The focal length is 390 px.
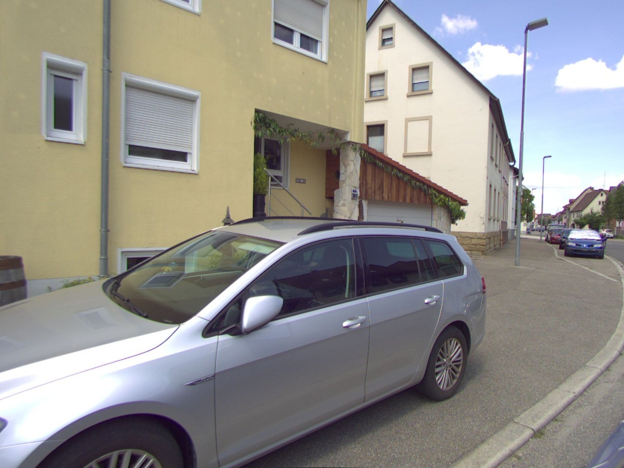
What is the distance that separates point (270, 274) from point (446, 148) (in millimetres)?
16455

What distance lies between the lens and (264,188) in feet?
31.3

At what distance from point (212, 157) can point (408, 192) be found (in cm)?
630

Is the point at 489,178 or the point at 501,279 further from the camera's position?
the point at 489,178

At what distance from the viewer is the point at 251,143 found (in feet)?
30.8

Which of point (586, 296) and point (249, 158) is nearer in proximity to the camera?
point (249, 158)

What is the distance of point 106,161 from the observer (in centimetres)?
594

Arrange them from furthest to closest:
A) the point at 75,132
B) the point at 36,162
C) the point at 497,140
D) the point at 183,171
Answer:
the point at 497,140 → the point at 183,171 → the point at 75,132 → the point at 36,162

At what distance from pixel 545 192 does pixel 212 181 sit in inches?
1534

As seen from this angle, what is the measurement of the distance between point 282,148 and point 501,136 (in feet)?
58.5

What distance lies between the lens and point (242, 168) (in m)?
7.58

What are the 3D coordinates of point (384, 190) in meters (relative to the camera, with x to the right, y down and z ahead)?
(2.03, -1.17, 10.72)

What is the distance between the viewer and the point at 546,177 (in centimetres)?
3712

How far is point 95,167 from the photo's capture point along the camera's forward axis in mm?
6008

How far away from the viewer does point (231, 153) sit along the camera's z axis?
743cm

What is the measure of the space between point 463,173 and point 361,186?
9.79 metres

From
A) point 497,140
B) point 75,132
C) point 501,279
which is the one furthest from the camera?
point 497,140

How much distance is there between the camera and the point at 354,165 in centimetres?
952

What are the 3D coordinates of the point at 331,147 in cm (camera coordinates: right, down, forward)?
(53, -227, 1048)

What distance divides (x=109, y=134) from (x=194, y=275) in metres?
3.80

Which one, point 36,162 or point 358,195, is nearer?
point 36,162

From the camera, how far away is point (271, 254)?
2.37 m

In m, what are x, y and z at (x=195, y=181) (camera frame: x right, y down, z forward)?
(-2.08, -0.91, 7.00)
